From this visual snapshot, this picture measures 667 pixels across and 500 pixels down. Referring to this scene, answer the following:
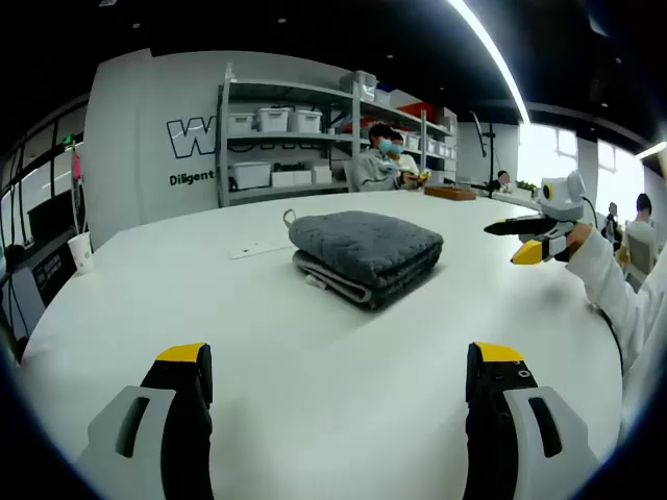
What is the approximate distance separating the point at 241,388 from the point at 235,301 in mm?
126

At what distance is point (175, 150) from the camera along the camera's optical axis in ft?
5.729

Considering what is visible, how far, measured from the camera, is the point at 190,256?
1.167ft

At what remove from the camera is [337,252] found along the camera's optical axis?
0.242 meters

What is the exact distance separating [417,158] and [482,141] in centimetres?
242.7

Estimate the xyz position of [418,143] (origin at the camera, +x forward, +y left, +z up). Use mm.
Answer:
(3255, -1361, 1797)

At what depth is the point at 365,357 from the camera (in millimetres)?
166

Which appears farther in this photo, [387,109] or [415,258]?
[387,109]

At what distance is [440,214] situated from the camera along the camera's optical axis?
74.3 cm

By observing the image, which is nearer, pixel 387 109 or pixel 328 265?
pixel 328 265

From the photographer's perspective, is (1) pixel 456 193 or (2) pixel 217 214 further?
(1) pixel 456 193

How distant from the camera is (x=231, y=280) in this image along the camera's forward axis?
28.2cm

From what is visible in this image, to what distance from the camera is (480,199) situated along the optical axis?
1.403 m

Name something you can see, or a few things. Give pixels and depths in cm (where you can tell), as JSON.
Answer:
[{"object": "white table", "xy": [313, 396], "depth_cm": 13.0}, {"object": "flat white slip", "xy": [261, 250], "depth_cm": 38.7}, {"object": "paper cup", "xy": [80, 251]}]

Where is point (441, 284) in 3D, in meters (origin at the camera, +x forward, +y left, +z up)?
(0.276, -0.141, -0.048)

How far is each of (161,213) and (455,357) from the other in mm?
2709

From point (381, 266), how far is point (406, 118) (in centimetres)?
364.0

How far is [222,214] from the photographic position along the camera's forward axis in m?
0.736
